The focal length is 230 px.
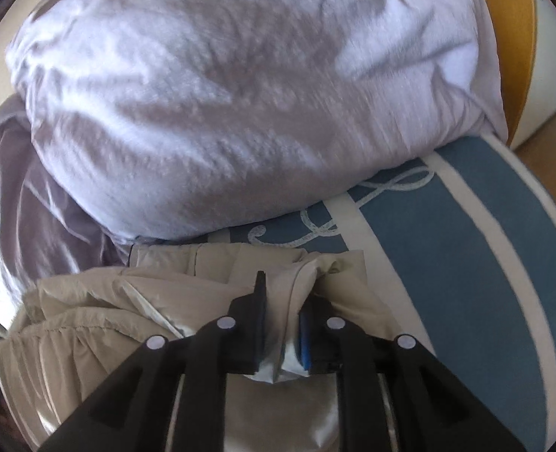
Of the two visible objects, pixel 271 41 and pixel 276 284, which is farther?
pixel 271 41

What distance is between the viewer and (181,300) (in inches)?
4.81

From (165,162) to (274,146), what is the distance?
79 mm

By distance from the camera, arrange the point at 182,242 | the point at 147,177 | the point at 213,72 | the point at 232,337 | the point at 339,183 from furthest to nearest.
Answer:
1. the point at 182,242
2. the point at 339,183
3. the point at 147,177
4. the point at 213,72
5. the point at 232,337

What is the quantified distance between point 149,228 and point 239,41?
0.18m

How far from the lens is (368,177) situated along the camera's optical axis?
20.9 centimetres

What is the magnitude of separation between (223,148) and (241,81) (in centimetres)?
4.7

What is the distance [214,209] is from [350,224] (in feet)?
0.40

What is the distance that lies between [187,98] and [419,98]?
0.20 meters

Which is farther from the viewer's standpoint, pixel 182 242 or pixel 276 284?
pixel 182 242

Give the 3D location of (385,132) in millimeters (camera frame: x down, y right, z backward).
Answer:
(-83, 95, -179)

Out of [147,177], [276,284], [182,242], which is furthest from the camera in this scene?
[182,242]

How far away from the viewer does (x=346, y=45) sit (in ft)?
0.46

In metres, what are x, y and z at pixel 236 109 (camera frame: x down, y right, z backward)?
(-0.077, -0.028, -0.139)

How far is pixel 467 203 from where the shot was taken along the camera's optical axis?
0.18 meters

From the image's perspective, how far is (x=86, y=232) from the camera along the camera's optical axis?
215mm

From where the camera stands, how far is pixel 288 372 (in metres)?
0.09

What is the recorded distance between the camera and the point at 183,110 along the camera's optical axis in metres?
0.13

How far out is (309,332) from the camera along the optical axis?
7.5 cm

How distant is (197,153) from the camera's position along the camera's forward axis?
14.5cm

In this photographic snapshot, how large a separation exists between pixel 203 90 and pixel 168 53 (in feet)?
0.12

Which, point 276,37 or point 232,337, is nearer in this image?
point 232,337

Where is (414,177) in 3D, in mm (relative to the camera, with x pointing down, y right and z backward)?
(-51, 145, -213)
